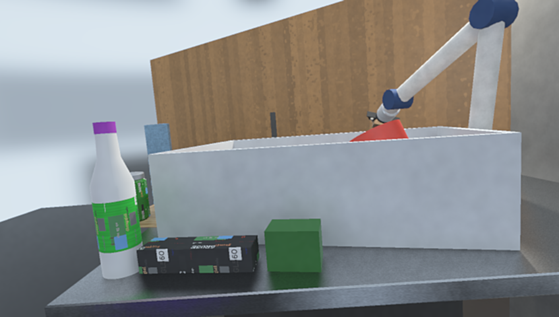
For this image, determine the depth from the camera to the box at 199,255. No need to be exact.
Around 0.44m.
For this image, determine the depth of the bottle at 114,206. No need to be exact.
Around 0.43m.
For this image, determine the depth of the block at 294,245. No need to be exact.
Around 0.42m.
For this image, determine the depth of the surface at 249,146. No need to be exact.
Around 0.92m.
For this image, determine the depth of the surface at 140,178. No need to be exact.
Around 0.73m.
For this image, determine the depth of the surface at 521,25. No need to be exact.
Around 0.88m.
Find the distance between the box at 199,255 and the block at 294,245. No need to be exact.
Looks like 0.14m.
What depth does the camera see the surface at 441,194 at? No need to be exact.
Roughly 0.45m from the viewpoint.
